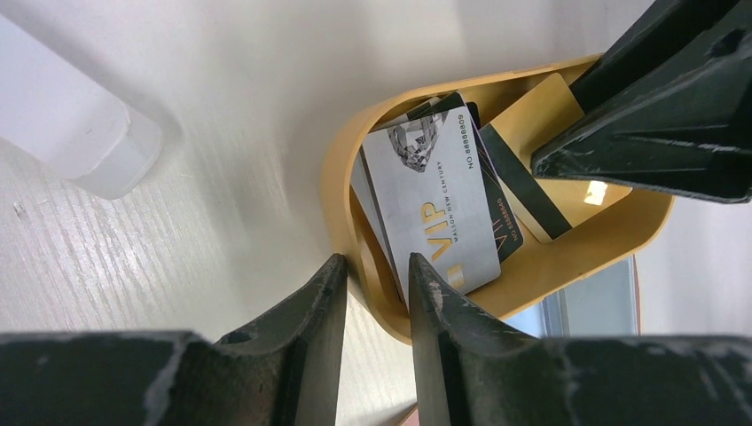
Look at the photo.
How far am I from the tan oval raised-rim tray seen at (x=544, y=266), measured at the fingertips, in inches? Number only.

3.7

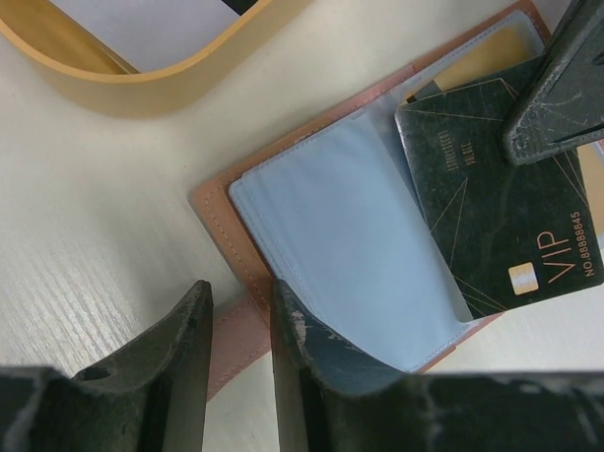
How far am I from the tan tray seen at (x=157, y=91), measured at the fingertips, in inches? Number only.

2.8

